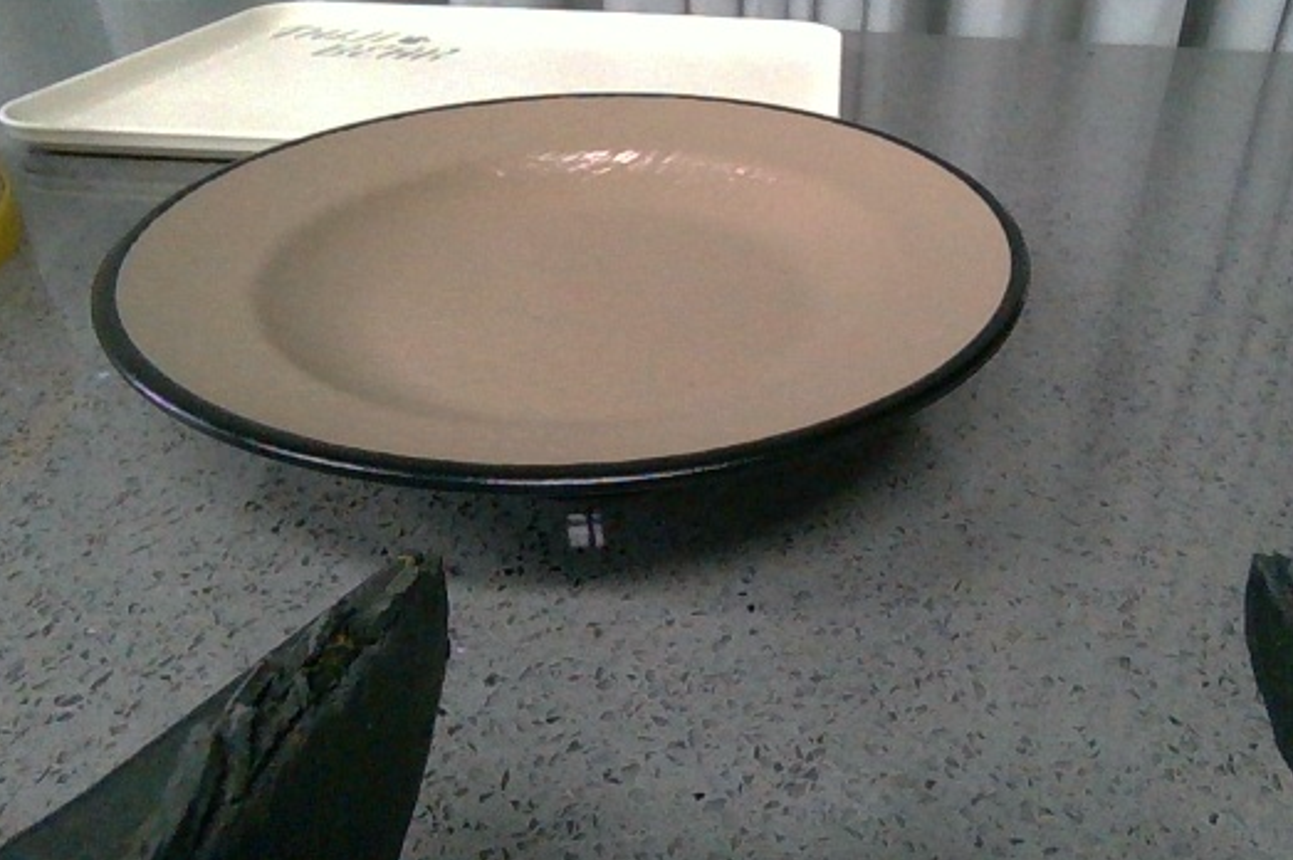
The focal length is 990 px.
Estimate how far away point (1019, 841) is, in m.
0.159
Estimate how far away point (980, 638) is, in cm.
19.7
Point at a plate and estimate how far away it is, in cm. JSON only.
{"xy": [587, 292], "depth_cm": 28.1}
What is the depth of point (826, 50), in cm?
57.8
